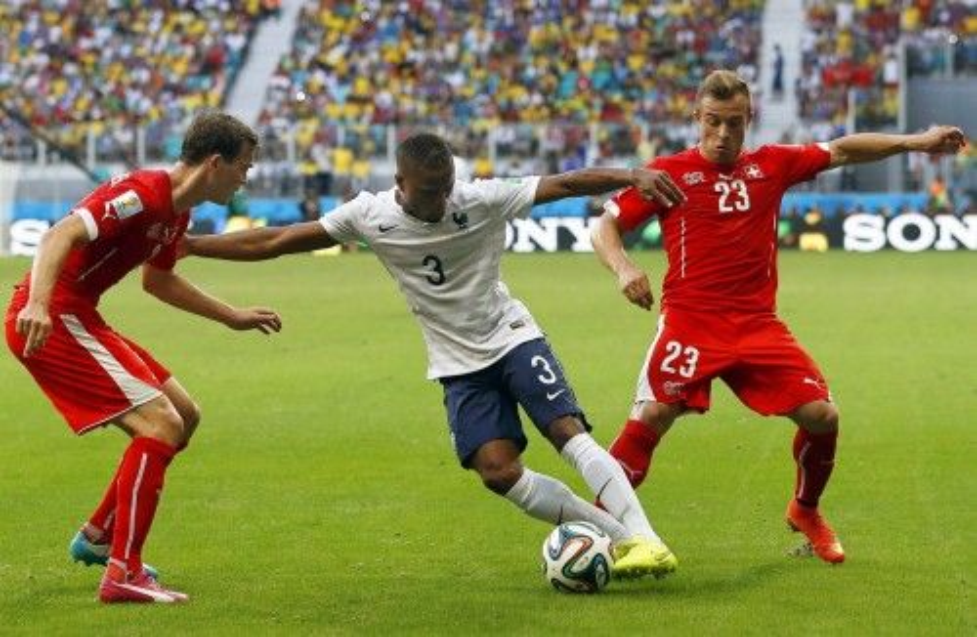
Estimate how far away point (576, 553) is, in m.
16.81
